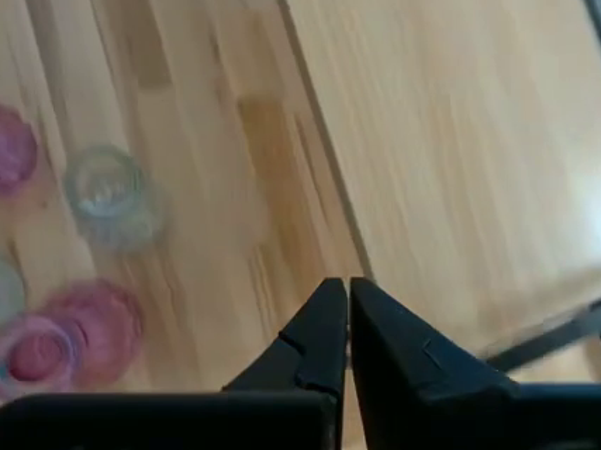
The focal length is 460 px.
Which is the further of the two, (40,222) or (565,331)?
(40,222)

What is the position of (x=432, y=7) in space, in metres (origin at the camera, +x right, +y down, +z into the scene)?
(0.074, -0.122, 0.254)

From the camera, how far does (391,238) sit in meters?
0.227

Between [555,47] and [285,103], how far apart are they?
0.199m

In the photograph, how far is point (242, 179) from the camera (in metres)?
0.361

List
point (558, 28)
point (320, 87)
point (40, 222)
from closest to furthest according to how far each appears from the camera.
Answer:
point (320, 87) < point (558, 28) < point (40, 222)

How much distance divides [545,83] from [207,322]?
27.4cm

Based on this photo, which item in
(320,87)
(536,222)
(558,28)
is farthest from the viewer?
(558,28)

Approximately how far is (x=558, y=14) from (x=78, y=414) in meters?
0.333

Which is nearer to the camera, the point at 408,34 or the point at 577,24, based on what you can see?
the point at 408,34

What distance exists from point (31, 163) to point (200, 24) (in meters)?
0.172

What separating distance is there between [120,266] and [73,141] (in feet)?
0.321

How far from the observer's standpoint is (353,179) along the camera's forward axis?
226mm

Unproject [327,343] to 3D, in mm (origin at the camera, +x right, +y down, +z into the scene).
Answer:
(4, 19, 72)

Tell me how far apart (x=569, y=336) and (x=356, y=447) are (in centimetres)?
18.9

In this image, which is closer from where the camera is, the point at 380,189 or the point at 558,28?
the point at 380,189

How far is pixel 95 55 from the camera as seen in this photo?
34.4cm

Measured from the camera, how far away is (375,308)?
0.087 metres

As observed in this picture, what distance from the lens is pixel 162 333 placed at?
0.330 metres

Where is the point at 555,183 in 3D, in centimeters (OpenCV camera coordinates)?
(14.5, -2.4, 25.8)

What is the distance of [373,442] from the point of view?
0.272 feet

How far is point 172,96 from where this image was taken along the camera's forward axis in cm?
35.5

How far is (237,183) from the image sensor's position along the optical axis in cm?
35.9
